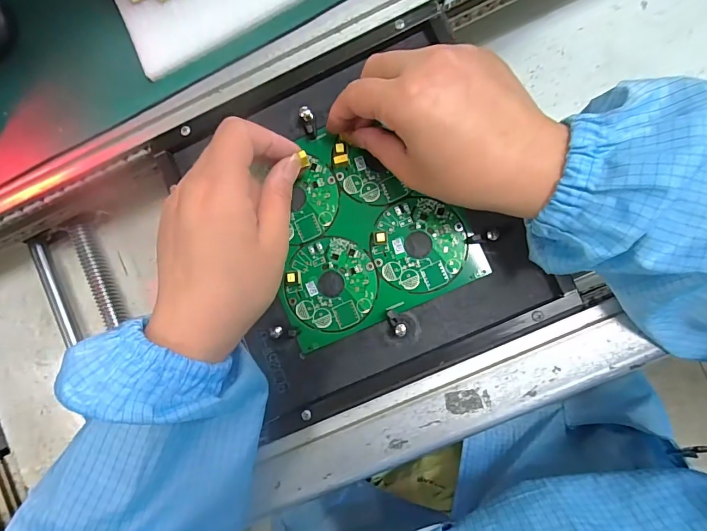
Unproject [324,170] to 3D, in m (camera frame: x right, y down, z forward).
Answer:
(-0.021, -0.069, 0.296)

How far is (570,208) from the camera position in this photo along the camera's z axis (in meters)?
0.20

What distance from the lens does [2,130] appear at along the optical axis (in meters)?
0.32

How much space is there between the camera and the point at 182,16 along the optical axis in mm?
298

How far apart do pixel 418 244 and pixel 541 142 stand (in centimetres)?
10.4

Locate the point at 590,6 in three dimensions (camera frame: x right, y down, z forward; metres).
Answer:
(0.225, -0.246, 0.384)

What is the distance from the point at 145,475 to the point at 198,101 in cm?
25.0

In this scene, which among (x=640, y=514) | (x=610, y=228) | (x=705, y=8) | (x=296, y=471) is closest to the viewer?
(x=610, y=228)

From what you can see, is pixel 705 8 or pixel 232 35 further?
pixel 705 8

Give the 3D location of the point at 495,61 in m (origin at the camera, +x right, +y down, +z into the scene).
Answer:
(0.077, -0.111, 0.220)

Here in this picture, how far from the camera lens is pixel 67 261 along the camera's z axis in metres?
0.43

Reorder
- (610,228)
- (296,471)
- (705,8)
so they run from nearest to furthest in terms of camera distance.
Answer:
(610,228) → (296,471) → (705,8)

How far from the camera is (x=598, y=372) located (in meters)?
0.27

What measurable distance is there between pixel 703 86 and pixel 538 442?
11.73 inches

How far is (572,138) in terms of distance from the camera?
8.21 inches

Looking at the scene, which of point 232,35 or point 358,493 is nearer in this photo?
point 232,35

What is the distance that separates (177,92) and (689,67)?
45.4 centimetres

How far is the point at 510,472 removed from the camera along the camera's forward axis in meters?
0.34

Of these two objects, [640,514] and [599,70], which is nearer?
[640,514]

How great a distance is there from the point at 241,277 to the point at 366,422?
0.446ft

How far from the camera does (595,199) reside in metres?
0.20

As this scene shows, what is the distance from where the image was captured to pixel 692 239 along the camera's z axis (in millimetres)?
198

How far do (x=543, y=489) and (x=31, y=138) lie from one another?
1.444 ft
